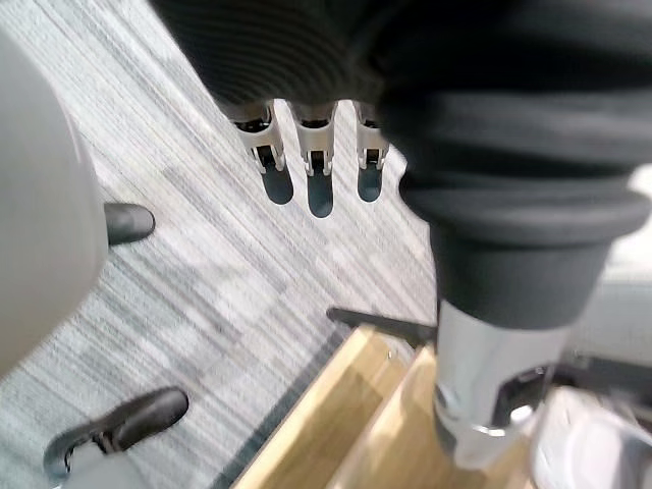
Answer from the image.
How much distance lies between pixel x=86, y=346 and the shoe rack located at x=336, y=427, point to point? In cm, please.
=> 42.7 cm.
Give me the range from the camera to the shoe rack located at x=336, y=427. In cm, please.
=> 54.7 cm.
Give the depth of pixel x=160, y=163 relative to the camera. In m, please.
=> 0.543 m.
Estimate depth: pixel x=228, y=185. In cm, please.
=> 59.7 cm.
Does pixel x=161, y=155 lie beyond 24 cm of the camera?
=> Yep.
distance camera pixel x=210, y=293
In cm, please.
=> 57.1 cm.
